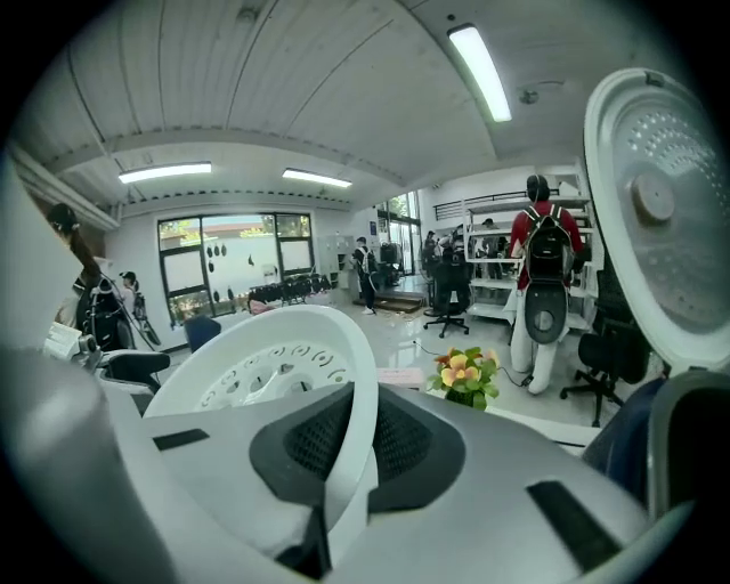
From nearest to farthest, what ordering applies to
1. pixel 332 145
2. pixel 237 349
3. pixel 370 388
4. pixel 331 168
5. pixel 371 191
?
1. pixel 370 388
2. pixel 237 349
3. pixel 332 145
4. pixel 331 168
5. pixel 371 191

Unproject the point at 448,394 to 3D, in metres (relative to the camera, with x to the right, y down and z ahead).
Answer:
(0.140, 0.161, 0.249)

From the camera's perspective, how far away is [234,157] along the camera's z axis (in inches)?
64.88

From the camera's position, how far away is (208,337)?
4.452 ft

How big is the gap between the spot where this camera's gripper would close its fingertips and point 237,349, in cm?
14.1

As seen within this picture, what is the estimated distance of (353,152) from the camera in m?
2.256

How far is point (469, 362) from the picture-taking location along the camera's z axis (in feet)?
0.800

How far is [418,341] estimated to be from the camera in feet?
7.199

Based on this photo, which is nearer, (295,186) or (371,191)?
(295,186)

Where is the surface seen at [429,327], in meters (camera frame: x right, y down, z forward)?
(1.006, 0.478, 2.573)

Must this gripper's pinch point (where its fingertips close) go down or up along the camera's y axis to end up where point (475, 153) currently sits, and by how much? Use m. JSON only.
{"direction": "up", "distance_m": 2.482}

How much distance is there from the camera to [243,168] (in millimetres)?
1995

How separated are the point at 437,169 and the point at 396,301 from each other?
297.4 cm

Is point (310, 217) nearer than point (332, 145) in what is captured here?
No

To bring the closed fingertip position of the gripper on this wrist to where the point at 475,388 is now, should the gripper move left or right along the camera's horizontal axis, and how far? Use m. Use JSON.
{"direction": "right", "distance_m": 0.174}

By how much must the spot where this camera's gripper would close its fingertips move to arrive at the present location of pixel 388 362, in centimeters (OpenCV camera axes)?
(26.6, 66.8, 173.0)

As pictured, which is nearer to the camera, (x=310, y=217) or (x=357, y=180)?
(x=357, y=180)

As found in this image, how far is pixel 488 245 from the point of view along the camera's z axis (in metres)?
2.455

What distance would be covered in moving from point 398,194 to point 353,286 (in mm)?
2544

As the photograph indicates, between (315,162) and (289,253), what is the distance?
2307mm

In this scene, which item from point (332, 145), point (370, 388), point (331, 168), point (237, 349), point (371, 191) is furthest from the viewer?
point (371, 191)

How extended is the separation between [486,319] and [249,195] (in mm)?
5162

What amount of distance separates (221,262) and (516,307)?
503.8 cm

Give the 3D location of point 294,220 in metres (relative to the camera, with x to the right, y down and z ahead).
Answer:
(-1.763, -1.929, 3.931)

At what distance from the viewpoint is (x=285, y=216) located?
376.2cm

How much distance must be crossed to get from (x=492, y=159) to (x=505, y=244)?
1.510 meters

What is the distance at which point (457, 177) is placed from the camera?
262.9cm
